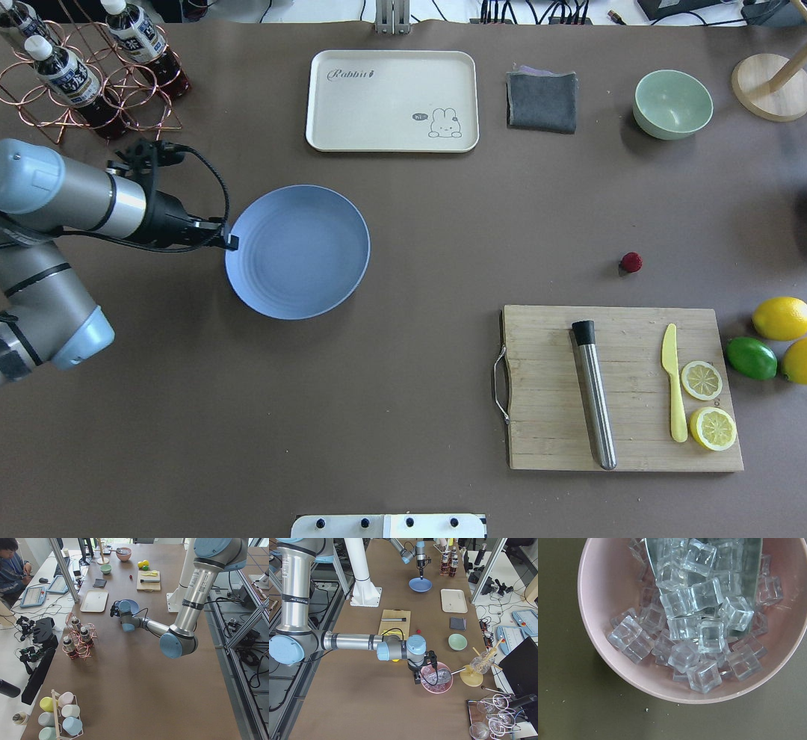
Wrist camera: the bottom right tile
**From where the camera stands, is the metal scoop seen at (x=749, y=539) or the spot at pixel (x=729, y=735) closer? Answer in JSON.**
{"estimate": "metal scoop seen at (x=749, y=539)"}

**From where the camera stands, is the spot at pixel (x=547, y=735) or the spot at pixel (x=736, y=554) closer? Answer in JSON.**
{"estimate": "spot at pixel (x=736, y=554)"}

**Give me the direct distance from the metal scoop seen at (x=749, y=539) to the spot at pixel (x=596, y=562). Report lengths in centimetres. No need to be exact. Answer in JSON.**
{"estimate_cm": 14}

**Quick check: how far is the spot at pixel (x=729, y=735) from the spot at pixel (x=695, y=698), in centimetres? No need to be exact. Answer in JSON.**
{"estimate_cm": 12}

**Please compute the straight-line distance between the spot at pixel (x=547, y=735) and the spot at pixel (x=804, y=543). Report lengths in centimetres. No need to be exact. Answer in JSON.**
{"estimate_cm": 34}

**Estimate the distance from the camera to the spot at pixel (x=697, y=565). Report lengths in centimetres. No need to be exact. Answer in JSON.**
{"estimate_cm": 24}

